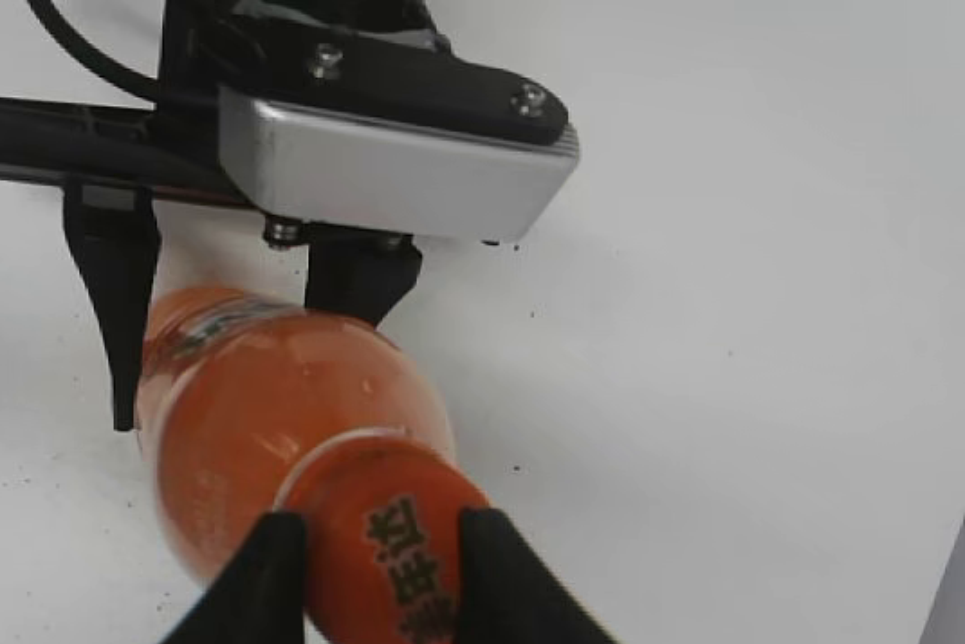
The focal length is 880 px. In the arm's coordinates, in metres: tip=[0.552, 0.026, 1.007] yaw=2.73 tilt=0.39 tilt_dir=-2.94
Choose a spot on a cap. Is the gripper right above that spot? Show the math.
Cap: pixel (388, 578)
Where the gripper would land: (383, 586)
Gap right in the image ≈ 0.000 m
Gap up in the image ≈ 0.003 m
Image right, in the arm's axes = (cos(yaw), sin(yaw)) = (cos(2.73), sin(2.73)) = (-0.916, 0.400)
Image up, in the arm's axes = (-sin(yaw), cos(yaw)) = (-0.400, -0.916)
Move = gap right × image right + gap up × image up = 0.000 × (-0.916, 0.400) + 0.003 × (-0.400, -0.916) = (-0.001, -0.003) m
New position = tip + move = (0.552, 0.026) + (-0.001, -0.003) = (0.551, 0.023) m
Length of the move = √((-0.001)² + (-0.003)²) = 0.003 m
Lined up (within 0.02 m)? 0.003 < 0.02, so yes
